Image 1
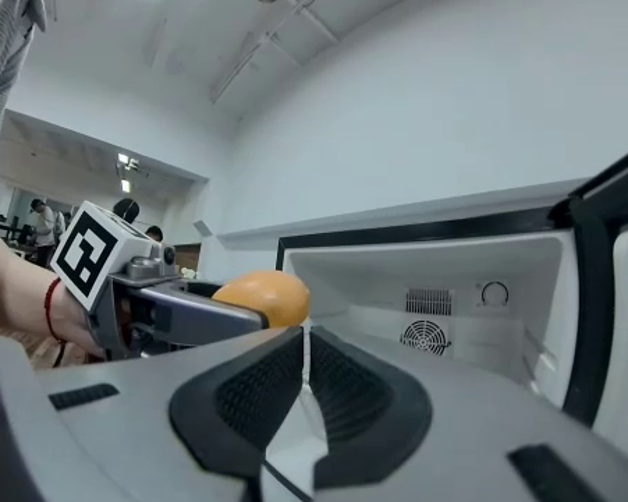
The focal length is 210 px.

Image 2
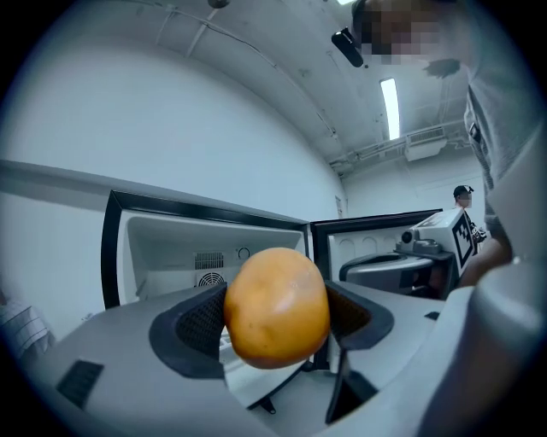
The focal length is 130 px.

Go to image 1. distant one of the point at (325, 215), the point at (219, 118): the point at (219, 118)
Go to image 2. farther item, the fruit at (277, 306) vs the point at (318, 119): the point at (318, 119)
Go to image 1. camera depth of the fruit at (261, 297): 15 centimetres
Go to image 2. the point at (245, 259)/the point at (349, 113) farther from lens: the point at (349, 113)
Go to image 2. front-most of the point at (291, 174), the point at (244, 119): the point at (244, 119)
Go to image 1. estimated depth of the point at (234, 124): 225 centimetres
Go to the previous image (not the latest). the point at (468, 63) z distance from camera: 61 centimetres
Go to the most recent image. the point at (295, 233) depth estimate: 33 centimetres
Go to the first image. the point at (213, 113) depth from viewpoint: 204 centimetres
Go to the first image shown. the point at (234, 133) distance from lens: 226 centimetres
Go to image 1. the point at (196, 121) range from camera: 189 centimetres
